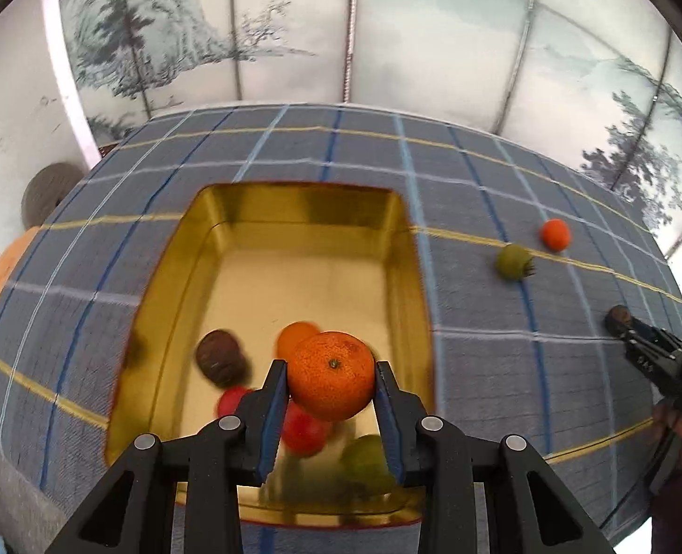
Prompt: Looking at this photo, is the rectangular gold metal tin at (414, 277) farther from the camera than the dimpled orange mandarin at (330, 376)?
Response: yes

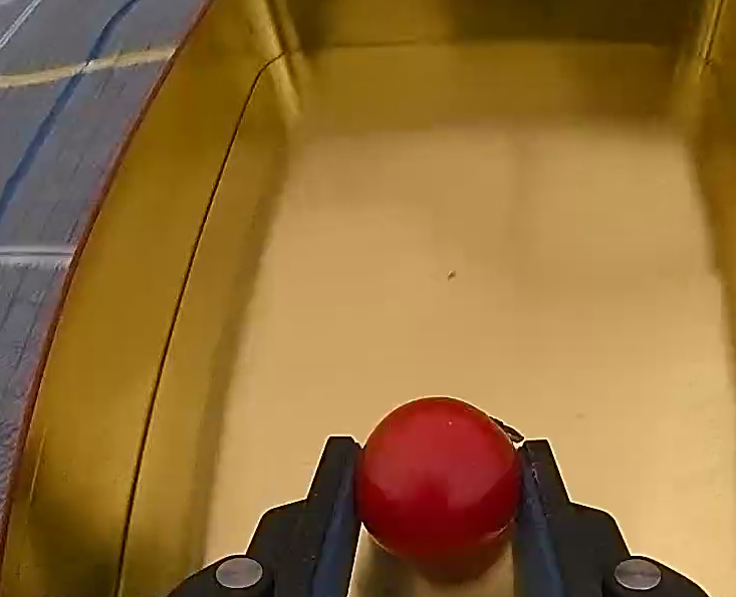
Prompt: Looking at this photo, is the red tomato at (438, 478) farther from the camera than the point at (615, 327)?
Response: no

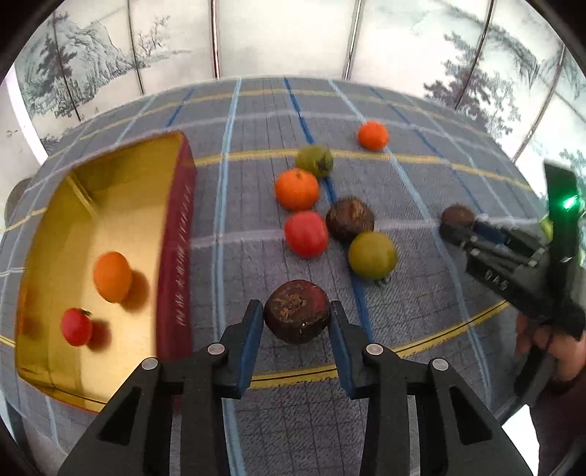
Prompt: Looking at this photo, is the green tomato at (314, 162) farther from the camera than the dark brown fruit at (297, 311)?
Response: yes

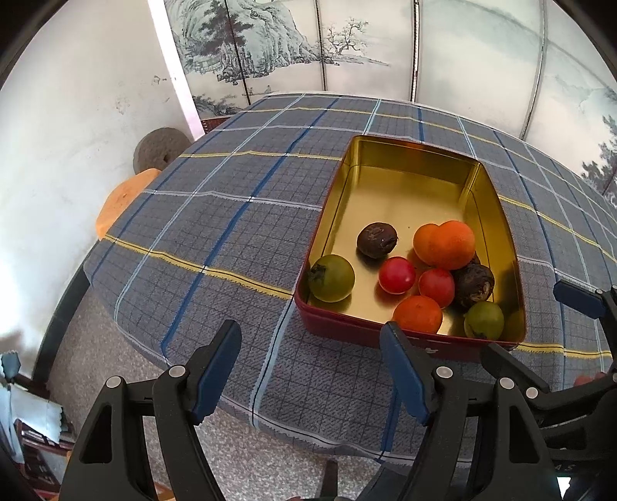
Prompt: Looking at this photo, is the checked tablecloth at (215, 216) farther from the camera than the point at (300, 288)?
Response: yes

